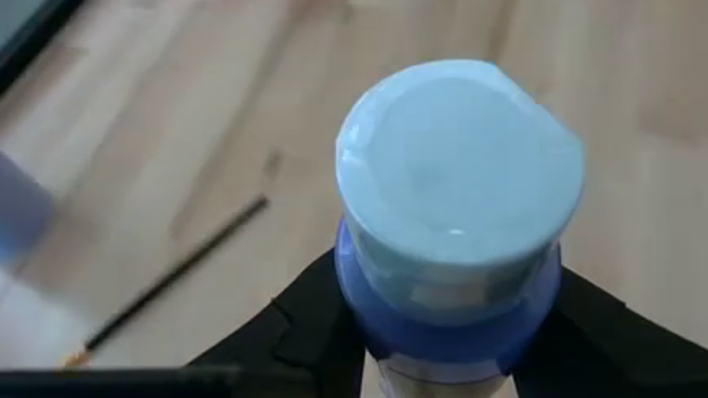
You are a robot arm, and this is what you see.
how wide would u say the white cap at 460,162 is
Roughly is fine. roughly 25 mm
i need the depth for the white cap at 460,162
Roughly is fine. roughly 55 mm
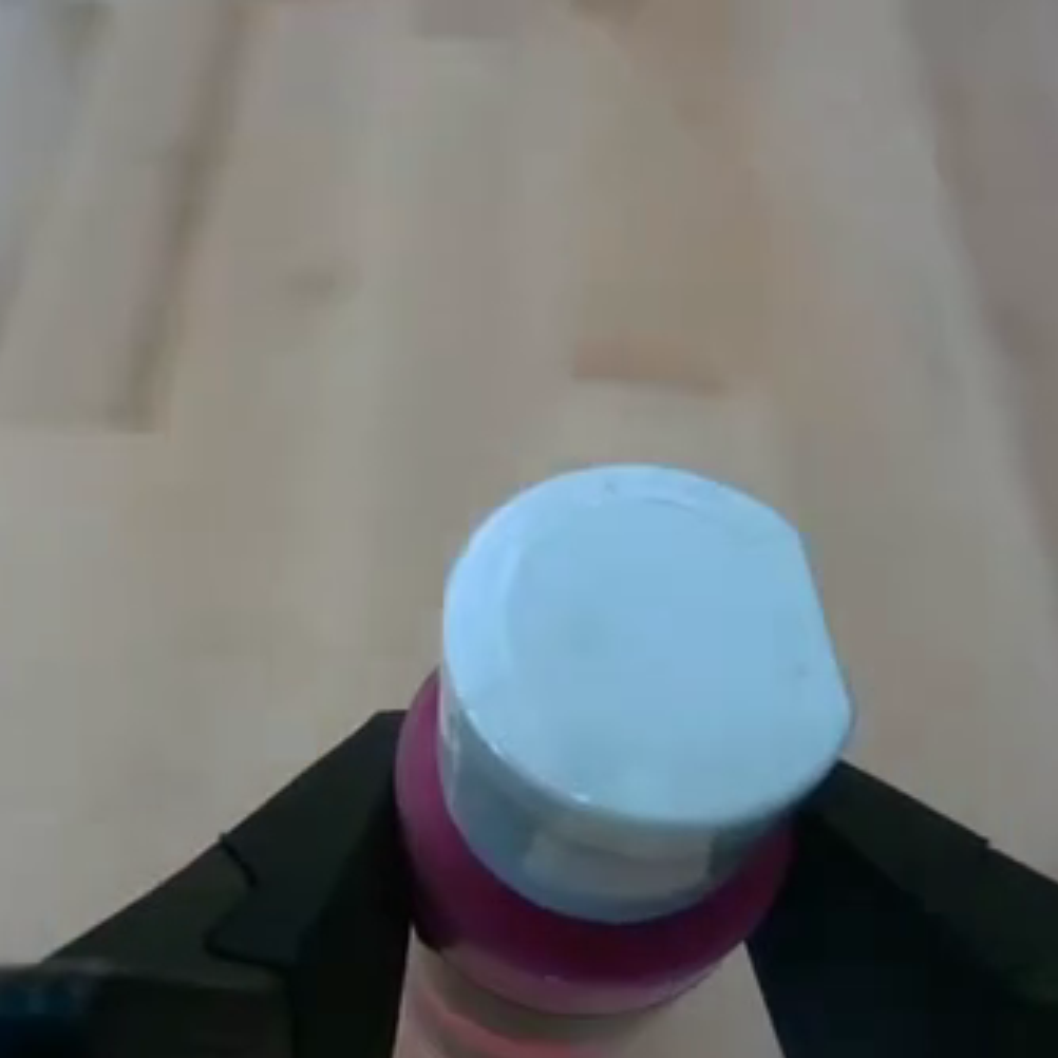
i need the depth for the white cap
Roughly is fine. roughly 60 mm
